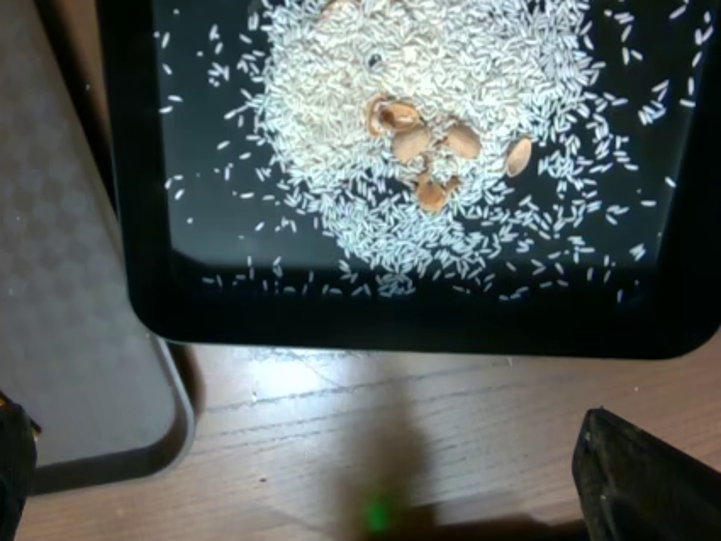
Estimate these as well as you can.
The forward offset of the black tray at (711, 146) from the gripper's fingertips along the gripper's pointing direction is 17.2 centimeters.
With respect to the gripper tips, the lateral displacement of the black tray at (711, 146) is 18.5 centimeters to the right.
